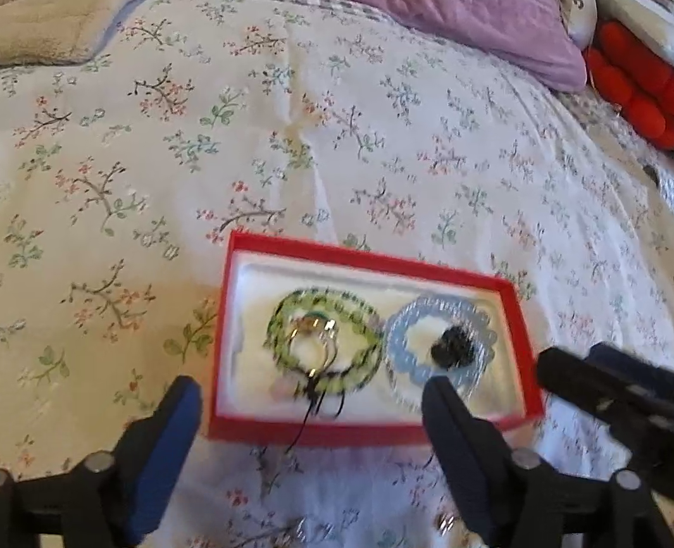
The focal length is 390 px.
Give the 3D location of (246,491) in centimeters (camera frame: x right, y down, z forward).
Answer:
(-4.4, 11.0, 17.0)

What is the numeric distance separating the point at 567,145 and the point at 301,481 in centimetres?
51.7

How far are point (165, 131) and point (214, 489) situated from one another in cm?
26.0

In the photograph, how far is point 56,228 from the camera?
20.6cm

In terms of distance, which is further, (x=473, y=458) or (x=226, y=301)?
(x=226, y=301)

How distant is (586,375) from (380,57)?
372 millimetres

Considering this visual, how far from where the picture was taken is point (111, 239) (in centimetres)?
21.4

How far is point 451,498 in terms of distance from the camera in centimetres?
20.2

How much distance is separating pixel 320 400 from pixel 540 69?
750 millimetres

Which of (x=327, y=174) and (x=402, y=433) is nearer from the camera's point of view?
(x=402, y=433)

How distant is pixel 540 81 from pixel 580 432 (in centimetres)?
67.0

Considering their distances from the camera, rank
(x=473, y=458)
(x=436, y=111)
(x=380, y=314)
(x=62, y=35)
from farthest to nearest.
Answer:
(x=436, y=111) → (x=62, y=35) → (x=380, y=314) → (x=473, y=458)

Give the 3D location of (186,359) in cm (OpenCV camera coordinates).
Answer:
(-8.0, 4.6, 19.5)

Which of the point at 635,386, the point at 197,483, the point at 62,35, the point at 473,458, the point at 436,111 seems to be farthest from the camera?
the point at 436,111

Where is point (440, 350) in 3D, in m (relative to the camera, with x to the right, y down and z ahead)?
(0.059, 0.043, 0.213)

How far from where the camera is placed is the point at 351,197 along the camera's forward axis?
297 millimetres

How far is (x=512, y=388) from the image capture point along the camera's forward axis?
21.3 cm

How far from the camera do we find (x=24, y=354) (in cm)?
16.3

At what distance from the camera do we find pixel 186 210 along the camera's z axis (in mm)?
240

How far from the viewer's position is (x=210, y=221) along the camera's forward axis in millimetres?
244

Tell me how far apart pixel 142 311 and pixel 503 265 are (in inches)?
11.28

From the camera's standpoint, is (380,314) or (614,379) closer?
(614,379)

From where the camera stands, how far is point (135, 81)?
275 millimetres
